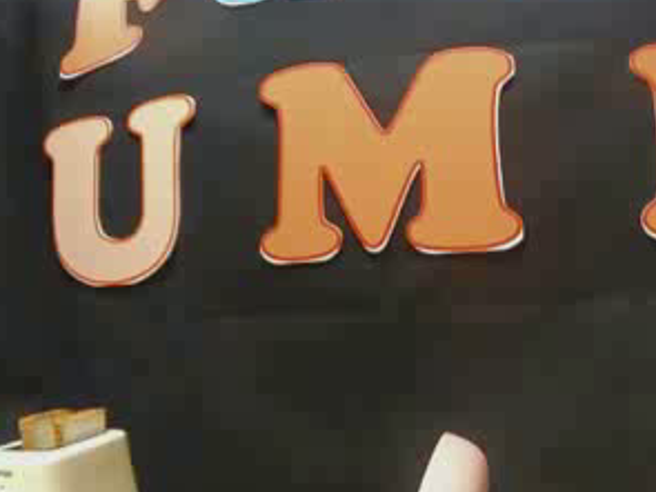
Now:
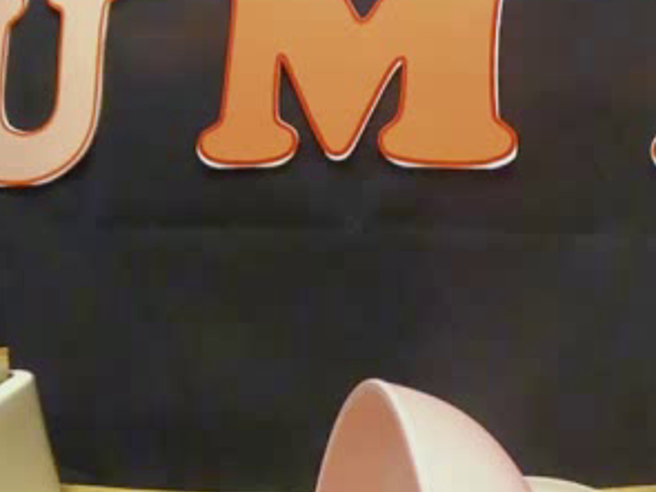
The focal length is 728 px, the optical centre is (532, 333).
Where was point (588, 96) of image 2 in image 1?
[580, 179]
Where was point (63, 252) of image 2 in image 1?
[152, 341]
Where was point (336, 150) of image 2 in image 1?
[373, 243]
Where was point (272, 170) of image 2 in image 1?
[322, 263]
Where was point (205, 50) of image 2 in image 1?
[260, 165]
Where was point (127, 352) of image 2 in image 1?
[208, 421]
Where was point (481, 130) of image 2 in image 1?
[492, 217]
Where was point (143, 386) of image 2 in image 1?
[222, 452]
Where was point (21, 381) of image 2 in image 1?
[115, 436]
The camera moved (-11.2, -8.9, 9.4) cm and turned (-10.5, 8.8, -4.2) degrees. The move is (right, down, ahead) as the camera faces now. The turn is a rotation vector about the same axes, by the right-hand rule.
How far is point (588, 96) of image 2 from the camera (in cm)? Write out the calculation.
Same point in image 1: (580, 179)
Lens distortion: too large to triangulate
Estimated depth ≈ 75.3 cm
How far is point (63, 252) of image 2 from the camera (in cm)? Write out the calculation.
Same point in image 1: (152, 341)
Lens distortion: too large to triangulate
Estimated depth ≈ 72.0 cm
